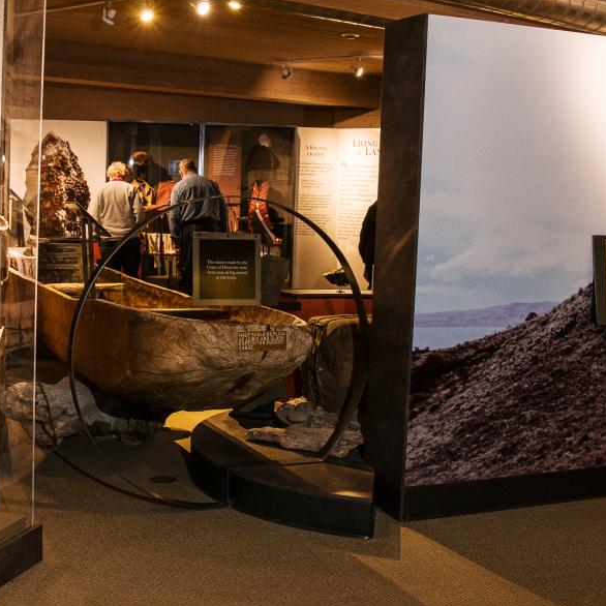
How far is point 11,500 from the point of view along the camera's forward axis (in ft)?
10.7

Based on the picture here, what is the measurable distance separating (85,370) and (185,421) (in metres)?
1.00

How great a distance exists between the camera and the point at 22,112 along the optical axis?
3.17 m

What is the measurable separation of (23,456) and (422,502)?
1.76 meters

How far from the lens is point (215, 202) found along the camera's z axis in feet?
25.2

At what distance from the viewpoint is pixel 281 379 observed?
4.47 m

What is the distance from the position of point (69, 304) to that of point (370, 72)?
6.64m

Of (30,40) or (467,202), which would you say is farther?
(467,202)

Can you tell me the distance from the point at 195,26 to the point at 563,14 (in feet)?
11.7

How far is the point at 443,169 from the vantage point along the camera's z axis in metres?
3.97

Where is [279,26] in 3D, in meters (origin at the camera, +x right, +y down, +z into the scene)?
(-0.21, -2.44, 8.07)

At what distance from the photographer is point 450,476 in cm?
415

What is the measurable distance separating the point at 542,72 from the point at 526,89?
115mm

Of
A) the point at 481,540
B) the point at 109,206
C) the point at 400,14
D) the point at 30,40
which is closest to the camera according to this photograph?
the point at 30,40

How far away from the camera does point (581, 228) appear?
439cm

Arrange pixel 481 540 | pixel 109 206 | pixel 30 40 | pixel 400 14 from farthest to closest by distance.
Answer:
pixel 109 206 > pixel 400 14 > pixel 481 540 > pixel 30 40

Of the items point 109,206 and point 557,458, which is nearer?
point 557,458

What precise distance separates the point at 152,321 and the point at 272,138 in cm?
609

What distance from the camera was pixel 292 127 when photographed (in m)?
9.89

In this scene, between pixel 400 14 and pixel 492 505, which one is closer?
pixel 492 505

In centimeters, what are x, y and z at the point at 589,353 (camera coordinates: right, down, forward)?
(136, 24, 443)

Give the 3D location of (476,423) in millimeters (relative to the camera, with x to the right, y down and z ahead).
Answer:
(776, 539, 4175)

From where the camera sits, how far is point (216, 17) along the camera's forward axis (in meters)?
7.79
